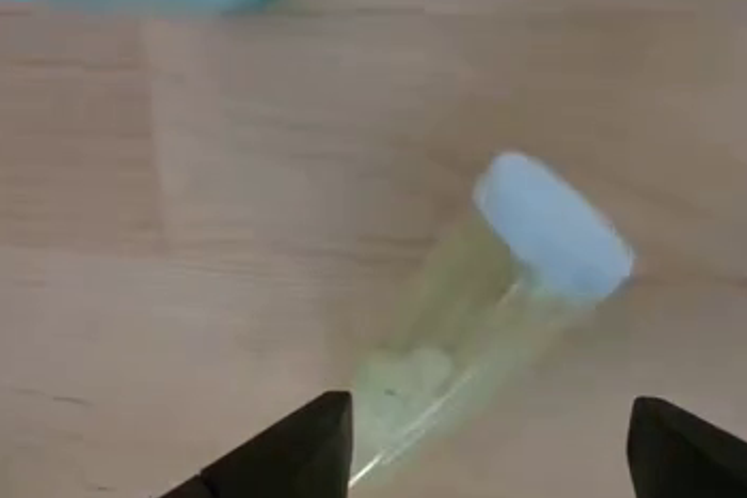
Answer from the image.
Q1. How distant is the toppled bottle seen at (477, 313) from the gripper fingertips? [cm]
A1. 2.5 cm

